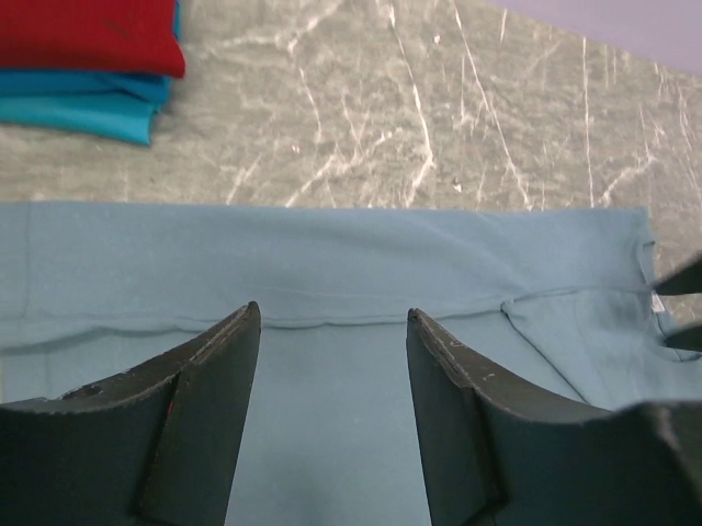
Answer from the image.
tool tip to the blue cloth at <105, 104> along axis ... 8.4 inches
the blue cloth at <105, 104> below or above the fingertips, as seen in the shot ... above
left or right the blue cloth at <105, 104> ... left
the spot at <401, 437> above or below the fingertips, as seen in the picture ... below
